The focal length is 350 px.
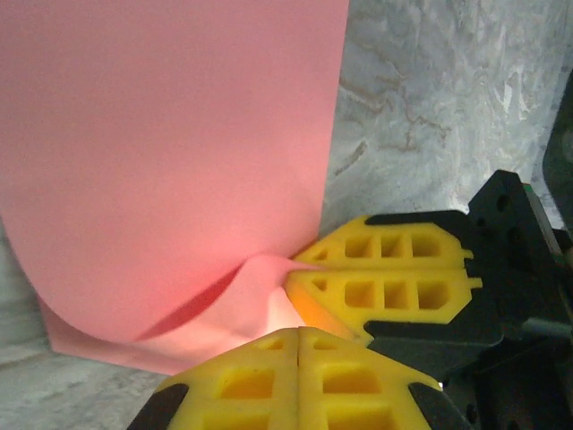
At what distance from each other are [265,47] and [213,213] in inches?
2.06

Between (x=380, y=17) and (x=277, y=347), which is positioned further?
(x=380, y=17)

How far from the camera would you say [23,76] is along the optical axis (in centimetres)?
6.6

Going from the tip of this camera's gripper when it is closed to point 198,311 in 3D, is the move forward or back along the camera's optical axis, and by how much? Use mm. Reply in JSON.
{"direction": "forward", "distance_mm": 19}

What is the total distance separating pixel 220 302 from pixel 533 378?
10.7cm

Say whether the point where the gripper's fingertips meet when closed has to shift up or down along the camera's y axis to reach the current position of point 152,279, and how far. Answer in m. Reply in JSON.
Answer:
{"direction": "up", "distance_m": 0.017}

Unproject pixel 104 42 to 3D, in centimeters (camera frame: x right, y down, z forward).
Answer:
(-4.0, -3.7, 7.4)

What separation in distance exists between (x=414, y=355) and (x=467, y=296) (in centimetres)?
2.6

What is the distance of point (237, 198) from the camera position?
0.113 metres

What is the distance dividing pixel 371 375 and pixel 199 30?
9.0cm

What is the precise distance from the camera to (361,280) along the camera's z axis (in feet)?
0.400

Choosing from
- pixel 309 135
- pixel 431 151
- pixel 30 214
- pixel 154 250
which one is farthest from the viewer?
pixel 431 151

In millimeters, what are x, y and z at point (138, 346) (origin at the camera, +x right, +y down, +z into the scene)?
(-44, 37, 100)

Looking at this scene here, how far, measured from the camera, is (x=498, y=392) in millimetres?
124

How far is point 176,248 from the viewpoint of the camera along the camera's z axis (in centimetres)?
10.1

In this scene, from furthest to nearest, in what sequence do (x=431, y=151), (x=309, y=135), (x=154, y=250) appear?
(x=431, y=151), (x=309, y=135), (x=154, y=250)

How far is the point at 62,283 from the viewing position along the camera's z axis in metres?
0.081

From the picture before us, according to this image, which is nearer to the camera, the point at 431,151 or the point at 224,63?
the point at 224,63

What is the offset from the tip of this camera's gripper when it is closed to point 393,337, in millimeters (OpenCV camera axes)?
(30, 2, 14)

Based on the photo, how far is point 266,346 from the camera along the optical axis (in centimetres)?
8.0

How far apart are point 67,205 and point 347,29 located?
0.362ft

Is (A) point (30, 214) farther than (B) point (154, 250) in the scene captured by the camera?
No

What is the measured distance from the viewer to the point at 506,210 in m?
0.134

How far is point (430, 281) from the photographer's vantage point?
0.117 meters

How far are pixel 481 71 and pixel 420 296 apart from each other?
199 mm

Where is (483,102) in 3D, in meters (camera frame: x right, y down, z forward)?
(0.145, -0.085, 0.263)

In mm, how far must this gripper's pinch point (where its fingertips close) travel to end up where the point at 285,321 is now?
49
